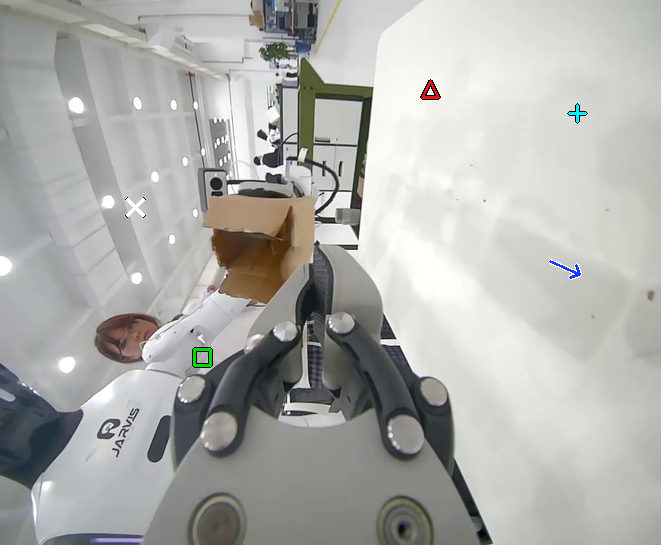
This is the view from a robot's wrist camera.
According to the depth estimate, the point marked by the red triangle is 14.1 inches from the camera.
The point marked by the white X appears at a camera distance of 168.5 inches.
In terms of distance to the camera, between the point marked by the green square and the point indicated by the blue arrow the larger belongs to the point marked by the green square.
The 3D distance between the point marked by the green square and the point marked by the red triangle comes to 28.2 inches.
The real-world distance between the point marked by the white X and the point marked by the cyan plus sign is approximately 218.3 inches.
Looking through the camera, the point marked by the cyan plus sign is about 6.6 inches away.
